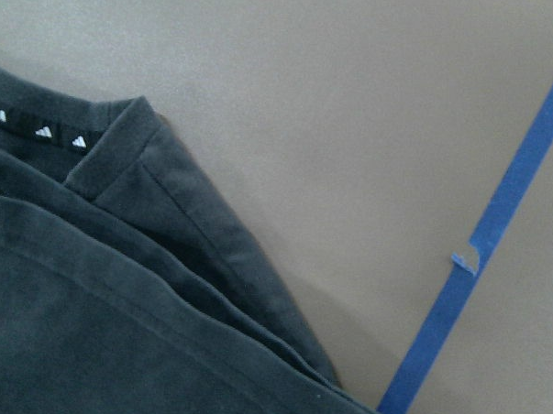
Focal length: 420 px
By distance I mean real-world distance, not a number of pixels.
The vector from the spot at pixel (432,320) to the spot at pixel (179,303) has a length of 0.097 m.
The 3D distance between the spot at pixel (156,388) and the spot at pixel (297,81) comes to 0.137 m.
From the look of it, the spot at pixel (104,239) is 0.174 m from the camera.
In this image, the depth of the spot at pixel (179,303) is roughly 0.165 m.
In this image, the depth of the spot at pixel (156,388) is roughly 0.164 m.
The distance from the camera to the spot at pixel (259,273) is 0.169 m.
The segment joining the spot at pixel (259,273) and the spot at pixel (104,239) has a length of 0.066 m.
